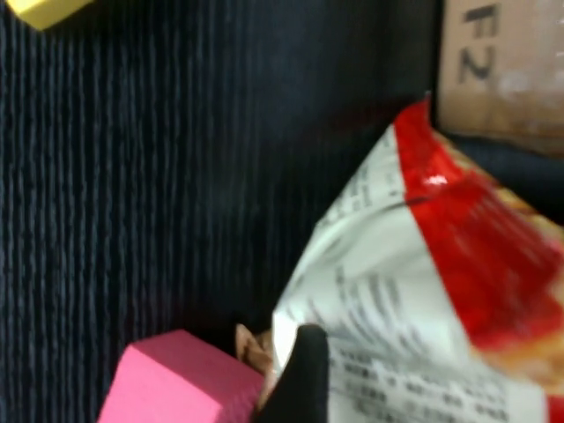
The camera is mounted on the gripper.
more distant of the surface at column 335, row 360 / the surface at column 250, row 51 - the surface at column 250, row 51
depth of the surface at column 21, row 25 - 6.5 inches
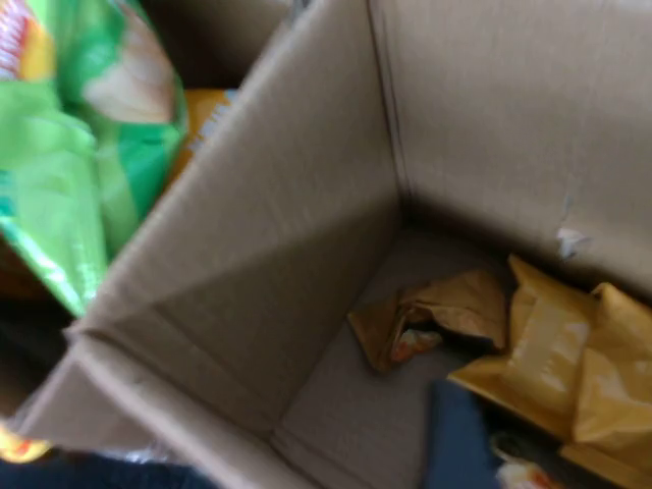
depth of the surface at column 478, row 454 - 3.5 inches
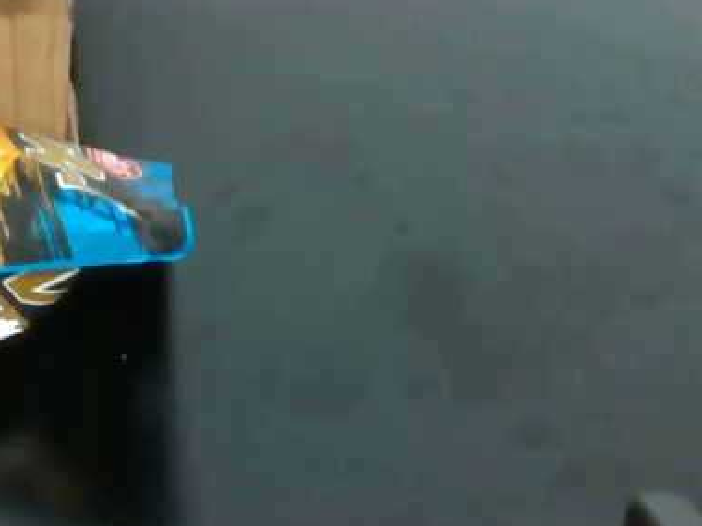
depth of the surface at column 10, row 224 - 13.4 inches
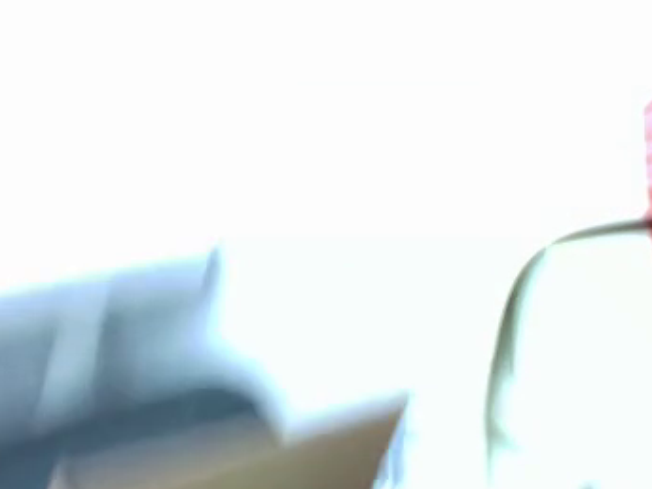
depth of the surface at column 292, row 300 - 27.9 inches
